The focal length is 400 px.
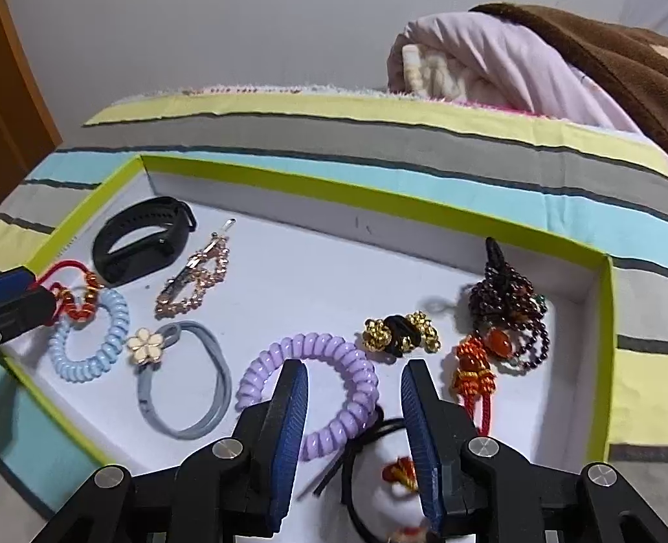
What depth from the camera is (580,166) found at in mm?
226

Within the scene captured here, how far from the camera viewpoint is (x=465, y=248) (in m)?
0.176

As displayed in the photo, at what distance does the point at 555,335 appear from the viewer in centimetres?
15.4

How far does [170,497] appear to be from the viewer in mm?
69

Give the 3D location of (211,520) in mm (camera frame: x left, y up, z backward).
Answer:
(22, -44, -58)

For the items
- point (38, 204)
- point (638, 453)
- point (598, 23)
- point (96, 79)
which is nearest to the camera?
point (638, 453)

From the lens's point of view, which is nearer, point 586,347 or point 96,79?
point 586,347

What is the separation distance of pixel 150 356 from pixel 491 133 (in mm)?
258

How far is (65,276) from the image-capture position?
206mm

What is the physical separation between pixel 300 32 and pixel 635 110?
100.9cm

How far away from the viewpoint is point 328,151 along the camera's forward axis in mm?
264

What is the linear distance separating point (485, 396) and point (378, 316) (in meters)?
0.060

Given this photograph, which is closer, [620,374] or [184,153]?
[620,374]

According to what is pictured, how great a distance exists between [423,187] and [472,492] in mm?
188

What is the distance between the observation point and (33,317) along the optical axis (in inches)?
5.88

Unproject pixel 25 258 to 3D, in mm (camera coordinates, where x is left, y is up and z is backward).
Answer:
(236, 10, -237)

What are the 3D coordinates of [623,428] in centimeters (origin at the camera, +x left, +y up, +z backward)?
(-11.5, -6.3, -11.9)

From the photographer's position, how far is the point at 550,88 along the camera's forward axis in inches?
14.06

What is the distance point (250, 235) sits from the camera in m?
0.216

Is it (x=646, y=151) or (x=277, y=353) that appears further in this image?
(x=646, y=151)

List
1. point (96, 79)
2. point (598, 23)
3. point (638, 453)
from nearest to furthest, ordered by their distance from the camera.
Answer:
point (638, 453) < point (598, 23) < point (96, 79)

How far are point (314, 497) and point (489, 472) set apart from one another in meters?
0.080

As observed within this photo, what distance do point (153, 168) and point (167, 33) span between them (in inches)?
41.31
